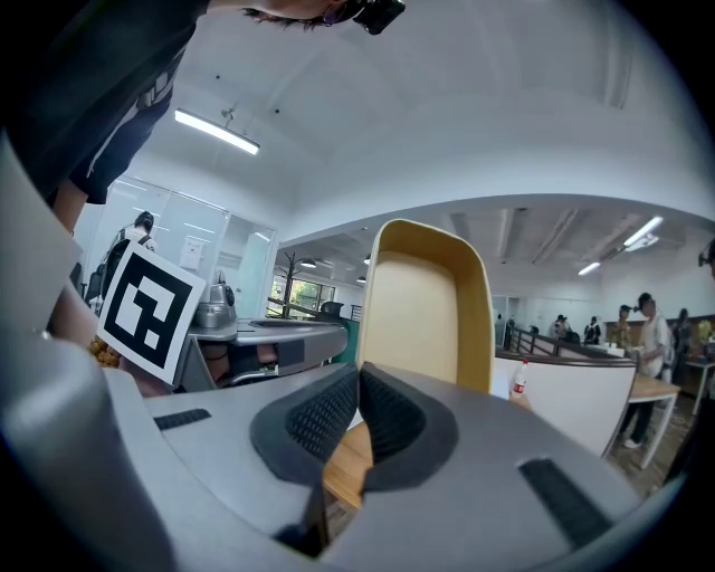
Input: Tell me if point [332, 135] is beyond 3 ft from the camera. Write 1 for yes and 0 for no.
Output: 1
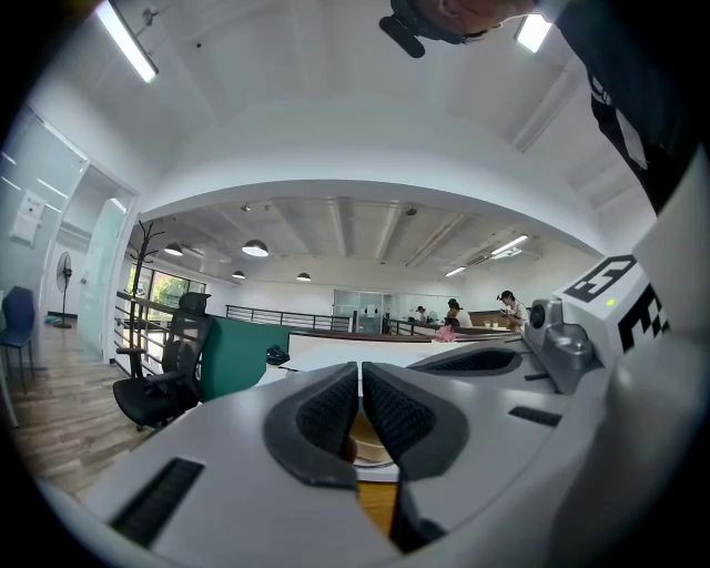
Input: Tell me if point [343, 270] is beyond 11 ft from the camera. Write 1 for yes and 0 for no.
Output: 1
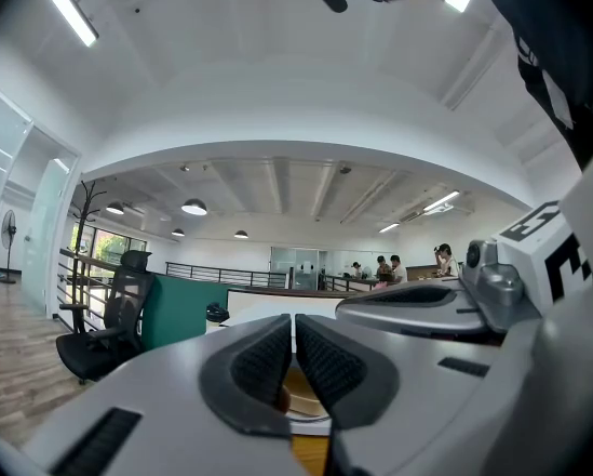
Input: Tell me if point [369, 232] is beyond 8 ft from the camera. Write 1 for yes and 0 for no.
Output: 1
